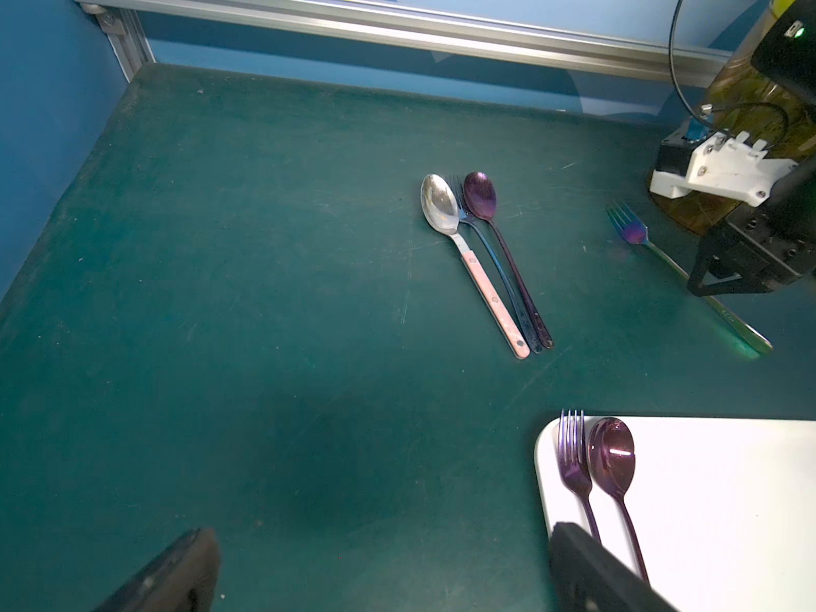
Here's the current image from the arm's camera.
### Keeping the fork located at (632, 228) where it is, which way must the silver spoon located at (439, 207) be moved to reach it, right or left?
right

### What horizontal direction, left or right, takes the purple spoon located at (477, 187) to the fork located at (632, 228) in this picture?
right

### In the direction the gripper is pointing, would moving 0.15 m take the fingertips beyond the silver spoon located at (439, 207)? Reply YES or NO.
NO

